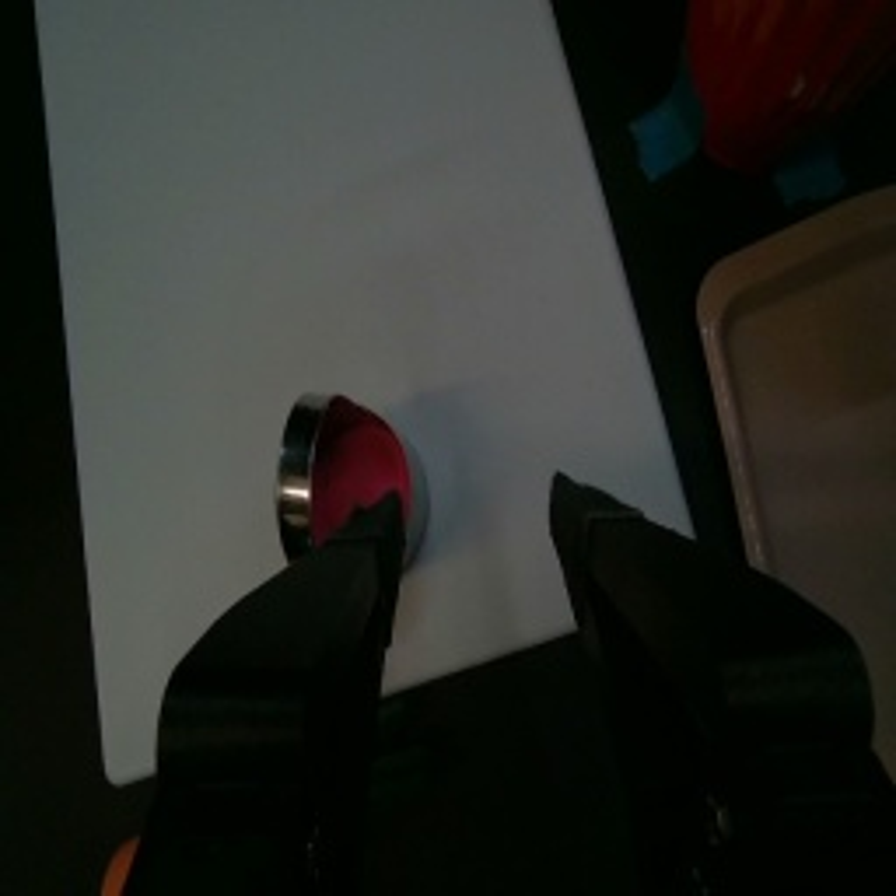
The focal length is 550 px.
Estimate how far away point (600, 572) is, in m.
0.110
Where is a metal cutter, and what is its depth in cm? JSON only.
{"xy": [344, 481], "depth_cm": 21.3}
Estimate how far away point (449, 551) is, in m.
0.228
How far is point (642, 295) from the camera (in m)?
0.230
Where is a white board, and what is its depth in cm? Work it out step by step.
Pixel: (316, 250)
Endpoints: (70, 392), (638, 341)
Span in pixels = √((638 - 70)² + (392 - 341)²) = 570 px
True span ≈ 27.3 cm
Depth = focal length · true span / span in pixels = 550 · 27.3 / 570 = 26.3 cm
